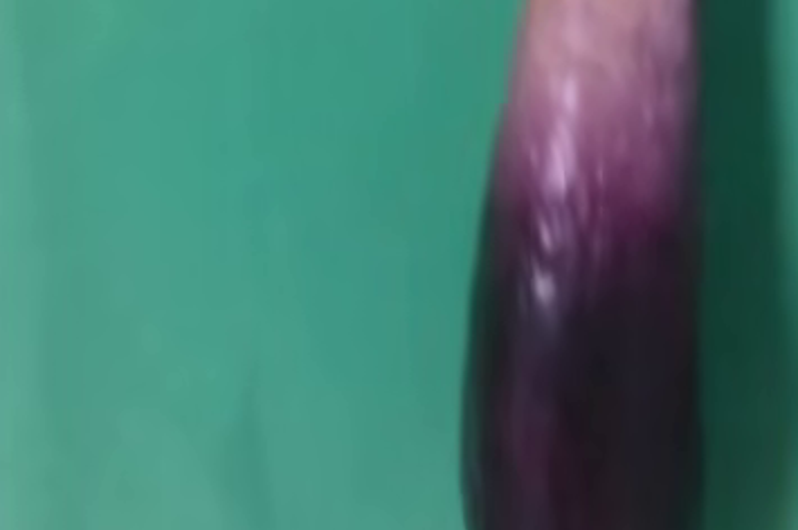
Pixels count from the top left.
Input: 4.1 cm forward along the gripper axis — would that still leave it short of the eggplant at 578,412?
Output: yes
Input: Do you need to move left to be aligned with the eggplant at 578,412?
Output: no
